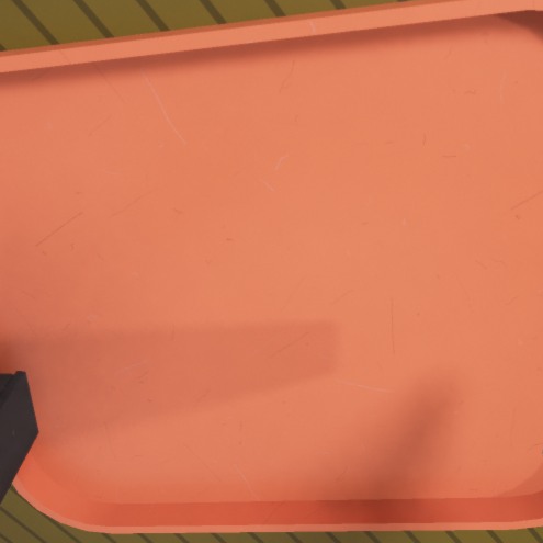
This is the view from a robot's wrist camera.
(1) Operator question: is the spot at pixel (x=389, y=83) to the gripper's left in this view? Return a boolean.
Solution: False
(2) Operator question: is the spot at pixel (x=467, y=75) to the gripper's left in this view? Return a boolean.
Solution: False
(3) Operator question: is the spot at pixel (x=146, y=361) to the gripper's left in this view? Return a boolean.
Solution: True
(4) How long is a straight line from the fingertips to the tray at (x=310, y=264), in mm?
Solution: Approximately 38 mm
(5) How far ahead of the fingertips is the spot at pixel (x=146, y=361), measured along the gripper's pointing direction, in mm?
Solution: Approximately 39 mm
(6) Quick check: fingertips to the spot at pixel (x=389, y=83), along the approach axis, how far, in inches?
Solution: Approximately 1.4 in
